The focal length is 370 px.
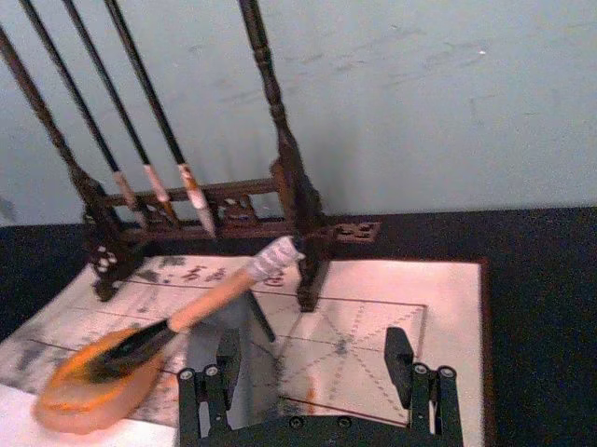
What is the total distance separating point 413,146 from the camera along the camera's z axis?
1.229 ft

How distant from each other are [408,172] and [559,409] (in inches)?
9.74

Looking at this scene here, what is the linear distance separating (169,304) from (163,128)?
0.600 feet

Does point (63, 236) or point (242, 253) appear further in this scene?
point (63, 236)

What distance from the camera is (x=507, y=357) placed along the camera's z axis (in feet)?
0.784

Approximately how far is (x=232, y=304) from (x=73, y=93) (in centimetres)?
24.1

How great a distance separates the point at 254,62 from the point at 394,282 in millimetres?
265

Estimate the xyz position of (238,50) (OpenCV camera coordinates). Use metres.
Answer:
(-0.061, -0.182, 0.383)

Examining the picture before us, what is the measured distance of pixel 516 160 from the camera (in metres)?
0.345

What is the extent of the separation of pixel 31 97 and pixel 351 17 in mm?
312

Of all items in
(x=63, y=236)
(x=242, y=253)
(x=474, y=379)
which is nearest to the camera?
(x=474, y=379)

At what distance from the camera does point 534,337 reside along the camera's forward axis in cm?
24.5

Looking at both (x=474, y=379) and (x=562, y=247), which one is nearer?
(x=474, y=379)

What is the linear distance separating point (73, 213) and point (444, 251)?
0.646 m

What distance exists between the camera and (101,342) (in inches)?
12.70

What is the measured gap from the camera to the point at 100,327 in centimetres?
38.5

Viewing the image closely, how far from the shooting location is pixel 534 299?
0.270 meters

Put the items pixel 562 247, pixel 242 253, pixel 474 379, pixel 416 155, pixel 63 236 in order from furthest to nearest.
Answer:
pixel 63 236, pixel 242 253, pixel 416 155, pixel 562 247, pixel 474 379

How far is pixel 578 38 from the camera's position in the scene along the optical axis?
0.281m

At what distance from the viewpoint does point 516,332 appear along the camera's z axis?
0.251 meters

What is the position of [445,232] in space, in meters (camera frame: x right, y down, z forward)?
(0.148, 0.008, 0.365)

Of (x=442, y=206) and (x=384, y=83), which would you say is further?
(x=442, y=206)

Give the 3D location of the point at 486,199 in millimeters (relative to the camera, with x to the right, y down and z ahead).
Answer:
(196, -25, 377)
